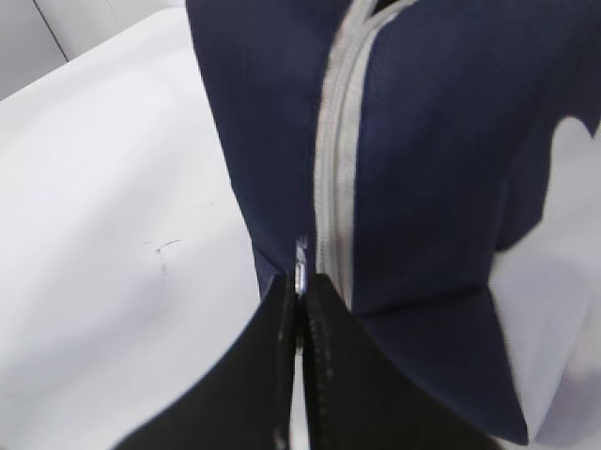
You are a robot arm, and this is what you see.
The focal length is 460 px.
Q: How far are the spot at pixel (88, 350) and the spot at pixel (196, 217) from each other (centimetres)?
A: distance from the spot at pixel (88, 350) to the spot at pixel (196, 217) is roughly 11.9 cm
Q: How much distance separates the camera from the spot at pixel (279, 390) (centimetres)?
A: From where the picture was taken, the spot at pixel (279, 390) is about 7.0 cm away.
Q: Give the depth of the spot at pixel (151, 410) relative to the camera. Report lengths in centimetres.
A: The estimated depth of the spot at pixel (151, 410) from the camera is 25.7 cm.
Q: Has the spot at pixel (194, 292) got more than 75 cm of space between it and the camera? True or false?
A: false
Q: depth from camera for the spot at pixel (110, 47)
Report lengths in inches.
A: The distance between the lens and the spot at pixel (110, 47) is 28.5 in.
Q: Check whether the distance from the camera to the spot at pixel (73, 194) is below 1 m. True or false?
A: true
